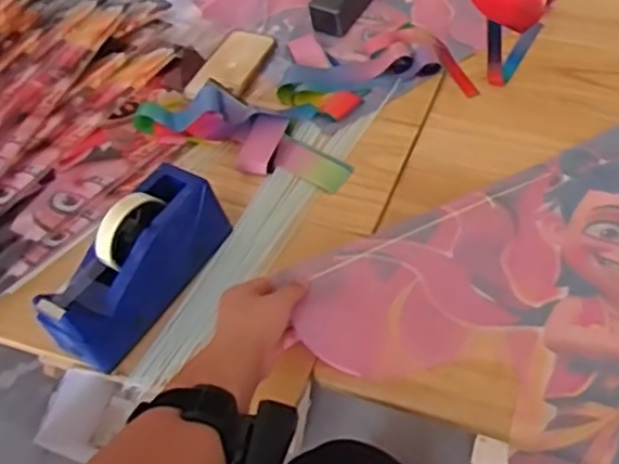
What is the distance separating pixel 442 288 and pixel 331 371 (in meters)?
0.143

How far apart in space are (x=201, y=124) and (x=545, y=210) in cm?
45.2

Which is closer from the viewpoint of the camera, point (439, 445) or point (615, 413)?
point (615, 413)

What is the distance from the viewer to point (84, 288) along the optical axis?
72.5 cm

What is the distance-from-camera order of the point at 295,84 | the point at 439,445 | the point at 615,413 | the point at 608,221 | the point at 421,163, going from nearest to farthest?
the point at 615,413
the point at 608,221
the point at 421,163
the point at 295,84
the point at 439,445

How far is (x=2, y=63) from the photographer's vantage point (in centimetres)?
96.8

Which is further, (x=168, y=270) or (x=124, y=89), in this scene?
(x=124, y=89)

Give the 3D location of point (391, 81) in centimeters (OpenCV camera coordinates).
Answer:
(11.2, -20.5, 92.5)

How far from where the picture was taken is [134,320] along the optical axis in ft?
2.446

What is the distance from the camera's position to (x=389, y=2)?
3.463 ft

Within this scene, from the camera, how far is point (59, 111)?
36.49 inches

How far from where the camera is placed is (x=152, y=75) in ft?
3.214

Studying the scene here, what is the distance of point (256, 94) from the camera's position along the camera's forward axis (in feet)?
3.194

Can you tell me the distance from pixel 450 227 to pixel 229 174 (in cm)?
30.2

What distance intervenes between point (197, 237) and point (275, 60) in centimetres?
33.9

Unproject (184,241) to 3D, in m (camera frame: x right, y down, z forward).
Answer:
(-0.127, 0.009, 0.770)

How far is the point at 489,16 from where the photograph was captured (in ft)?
3.227

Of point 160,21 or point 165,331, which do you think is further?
point 160,21

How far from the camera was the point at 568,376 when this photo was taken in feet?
2.141

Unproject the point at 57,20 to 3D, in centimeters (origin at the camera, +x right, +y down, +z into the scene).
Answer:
(-34.0, -29.5, 101.7)

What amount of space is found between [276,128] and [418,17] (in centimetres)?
28.7

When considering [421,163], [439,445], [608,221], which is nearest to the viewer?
[608,221]

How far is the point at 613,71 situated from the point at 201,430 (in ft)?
2.318
